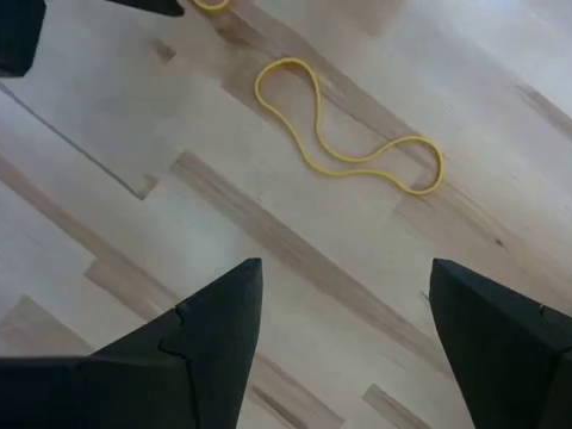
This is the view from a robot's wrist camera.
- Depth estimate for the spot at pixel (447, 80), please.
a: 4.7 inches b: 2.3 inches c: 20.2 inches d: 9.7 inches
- d
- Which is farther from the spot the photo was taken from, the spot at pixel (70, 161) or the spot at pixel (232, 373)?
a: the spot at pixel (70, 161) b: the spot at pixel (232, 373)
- a
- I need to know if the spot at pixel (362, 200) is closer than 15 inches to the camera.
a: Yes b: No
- a
